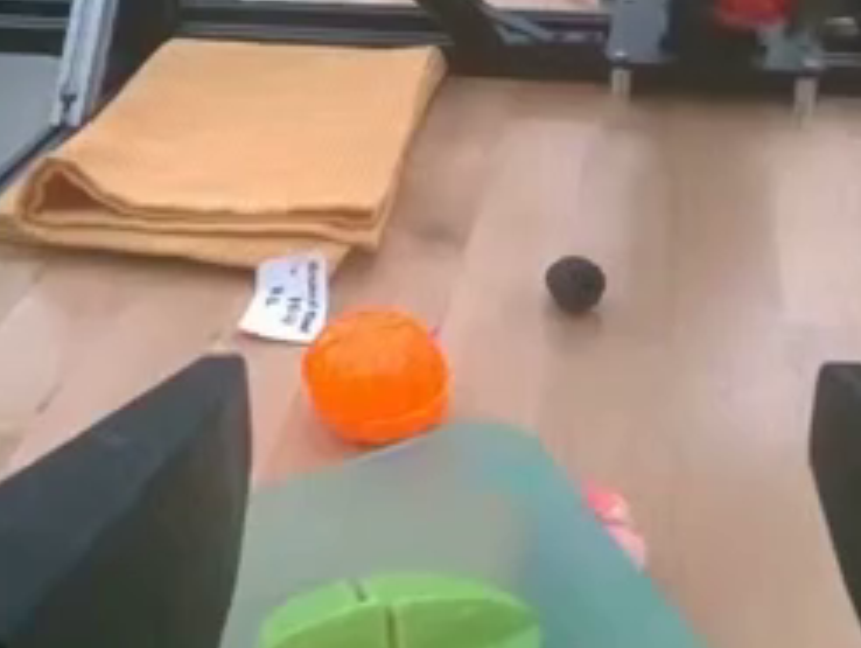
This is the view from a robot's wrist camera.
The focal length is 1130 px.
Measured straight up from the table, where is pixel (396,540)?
4.7 centimeters
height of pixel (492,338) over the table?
0.0 centimeters
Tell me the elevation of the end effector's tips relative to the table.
20.5 centimeters
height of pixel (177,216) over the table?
1.9 centimeters
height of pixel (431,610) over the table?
4.2 centimeters
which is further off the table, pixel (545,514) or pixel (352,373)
Pixel (545,514)
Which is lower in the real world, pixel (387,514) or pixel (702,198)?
Pixel (702,198)
